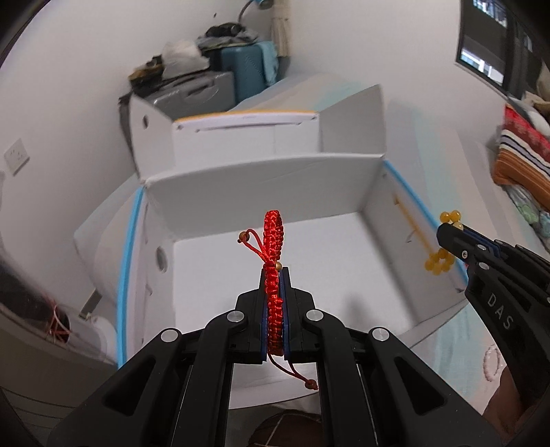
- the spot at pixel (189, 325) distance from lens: 9.1 inches
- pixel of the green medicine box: not found
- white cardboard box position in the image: (309, 261)
